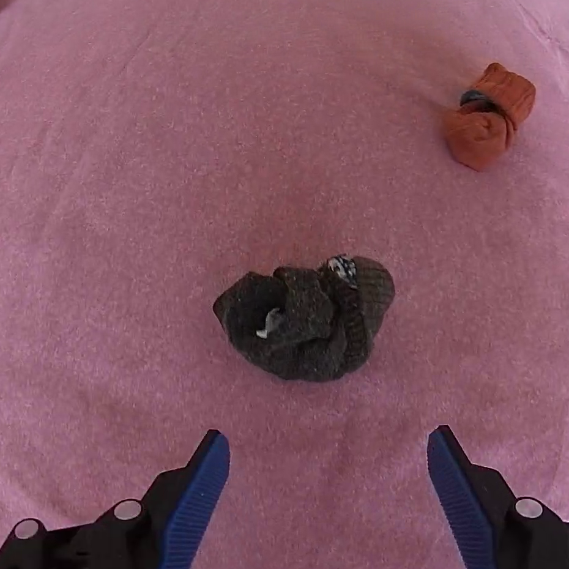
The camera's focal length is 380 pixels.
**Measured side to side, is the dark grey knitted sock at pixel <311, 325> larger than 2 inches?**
yes

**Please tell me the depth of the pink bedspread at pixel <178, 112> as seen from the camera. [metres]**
Its depth is about 0.195 metres.

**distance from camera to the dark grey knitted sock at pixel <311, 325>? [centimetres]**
Approximately 13.9 centimetres.

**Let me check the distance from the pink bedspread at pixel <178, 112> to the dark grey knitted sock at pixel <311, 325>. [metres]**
Somewhere around 0.175 metres.

